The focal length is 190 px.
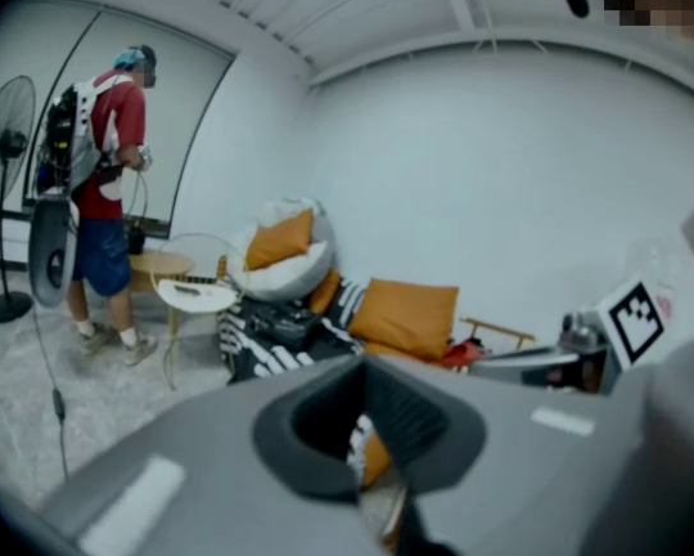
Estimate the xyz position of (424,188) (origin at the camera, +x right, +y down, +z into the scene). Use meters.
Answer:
(0.484, -0.557, 1.077)

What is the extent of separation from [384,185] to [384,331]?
96.6 centimetres

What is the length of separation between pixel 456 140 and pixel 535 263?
878mm

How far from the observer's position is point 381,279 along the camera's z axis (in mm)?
1162

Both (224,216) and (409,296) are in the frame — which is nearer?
(409,296)

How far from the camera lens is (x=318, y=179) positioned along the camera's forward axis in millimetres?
1669

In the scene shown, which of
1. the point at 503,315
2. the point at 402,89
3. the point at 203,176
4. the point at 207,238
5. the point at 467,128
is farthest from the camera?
the point at 207,238

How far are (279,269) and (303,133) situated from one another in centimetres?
180.2

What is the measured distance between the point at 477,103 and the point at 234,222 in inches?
95.24

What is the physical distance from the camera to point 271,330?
2.831 ft

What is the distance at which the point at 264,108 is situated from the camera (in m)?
1.616

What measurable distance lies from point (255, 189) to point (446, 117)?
6.414 feet

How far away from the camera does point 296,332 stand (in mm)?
854

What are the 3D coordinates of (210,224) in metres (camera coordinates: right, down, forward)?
(-1.416, -0.523, 1.740)

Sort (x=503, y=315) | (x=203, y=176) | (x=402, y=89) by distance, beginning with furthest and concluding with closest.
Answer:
1. (x=203, y=176)
2. (x=402, y=89)
3. (x=503, y=315)

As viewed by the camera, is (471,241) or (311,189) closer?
(471,241)

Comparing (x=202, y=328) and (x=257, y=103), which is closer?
(x=202, y=328)

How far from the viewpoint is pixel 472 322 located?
0.776 m

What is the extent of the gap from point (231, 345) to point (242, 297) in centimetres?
31.3

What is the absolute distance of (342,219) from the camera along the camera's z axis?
1459 millimetres

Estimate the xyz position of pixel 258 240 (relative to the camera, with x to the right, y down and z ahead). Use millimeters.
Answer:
(-607, -253, 1262)

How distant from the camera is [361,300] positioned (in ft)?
3.723

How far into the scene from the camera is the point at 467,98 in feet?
2.903
